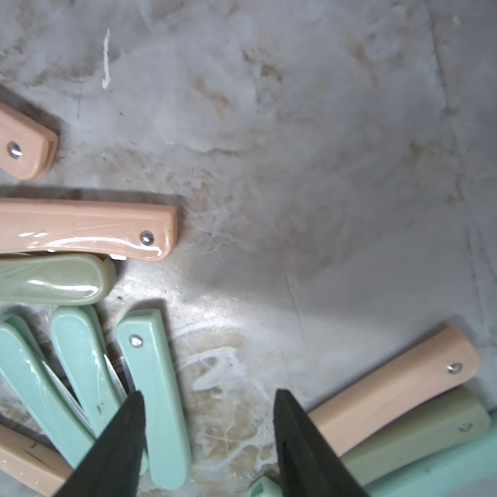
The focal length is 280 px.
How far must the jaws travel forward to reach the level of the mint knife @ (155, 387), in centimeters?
2.7 centimeters
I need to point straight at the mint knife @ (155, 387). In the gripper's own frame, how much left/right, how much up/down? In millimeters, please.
27 millimeters to the left, then 26 millimeters down
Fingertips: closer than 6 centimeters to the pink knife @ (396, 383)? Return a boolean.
false
